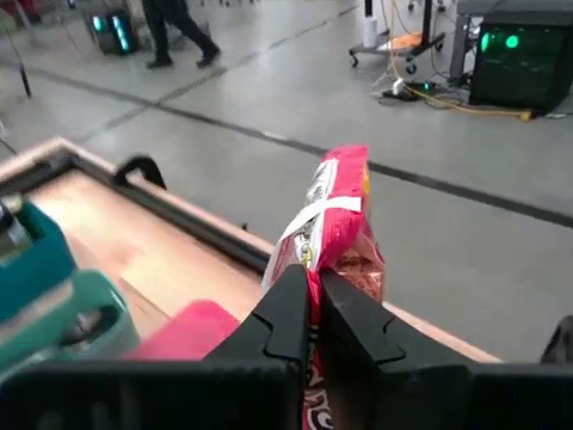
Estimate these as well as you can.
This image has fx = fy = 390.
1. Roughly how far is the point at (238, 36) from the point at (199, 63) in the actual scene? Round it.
The distance is about 0.8 metres.
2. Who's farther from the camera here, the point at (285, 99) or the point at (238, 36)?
Looks like the point at (238, 36).
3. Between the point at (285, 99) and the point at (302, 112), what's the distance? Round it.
0.3 metres
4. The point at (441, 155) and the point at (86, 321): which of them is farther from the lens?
The point at (441, 155) is farther.
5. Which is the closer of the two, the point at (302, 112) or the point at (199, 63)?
The point at (302, 112) is nearer the lens.
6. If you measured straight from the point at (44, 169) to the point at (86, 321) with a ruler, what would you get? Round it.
Close to 0.4 metres.
